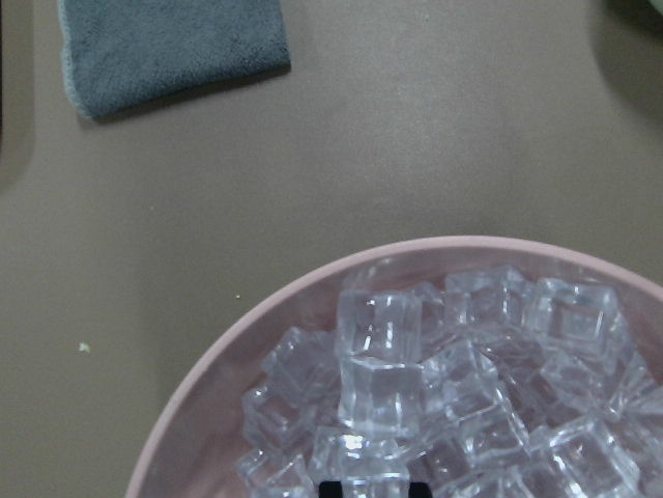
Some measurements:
[request] Does the spot at pixel (367, 276) appear deeper in the image than the spot at pixel (283, 33)?
[reply] No.
[request] I want to know how far the spot at pixel (260, 190) is from the camera. No need to be exact.
[reply] 26 cm.
[request] In this picture, how far from the camera is the spot at pixel (133, 221)? No need to be exact.
[reply] 26 cm.
[request] How far is the spot at pixel (133, 221) located from the spot at pixel (370, 111)? No need to be exact.
[reply] 14 cm.
[request] Estimate the camera's range to the spot at pixel (285, 240). No need to be exact.
[reply] 25 cm.
